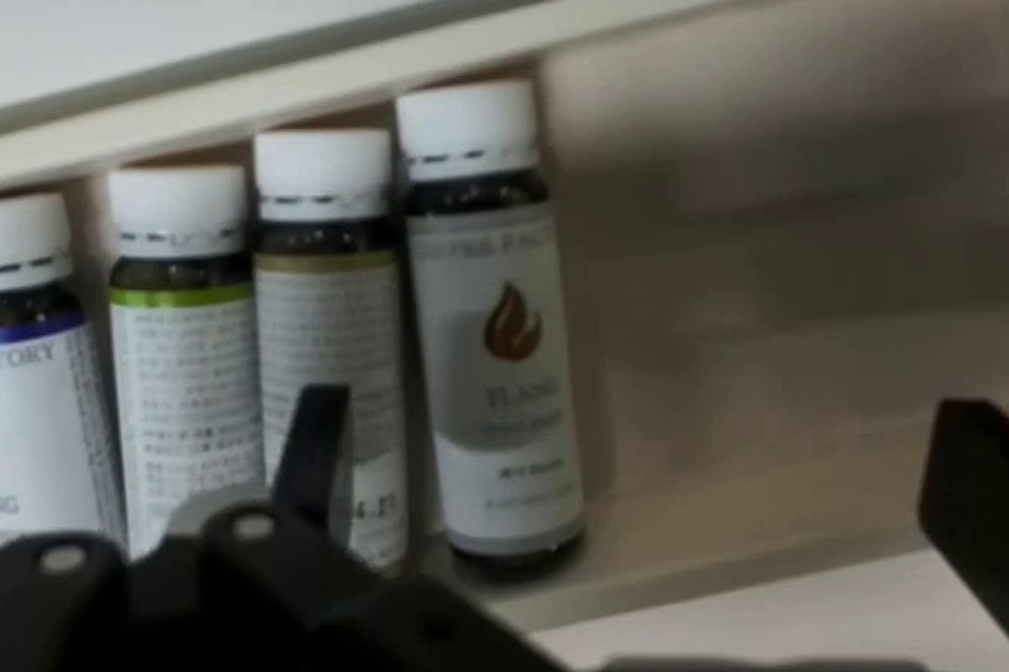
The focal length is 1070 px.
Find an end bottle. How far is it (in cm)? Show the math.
Pixel: (504, 363)
Edges: (463, 86), (519, 564)
Size in pixels = sqrt((519 - 463)**2 + (564 - 86)**2) = 481 px
Physical size ~ 7.9 cm
Depth = focal length * physical size / size in pixels = 1070 * 7.9 / 481 = 17.6 cm
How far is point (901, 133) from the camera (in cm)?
18.4
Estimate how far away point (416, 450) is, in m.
0.192
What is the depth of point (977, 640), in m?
0.202
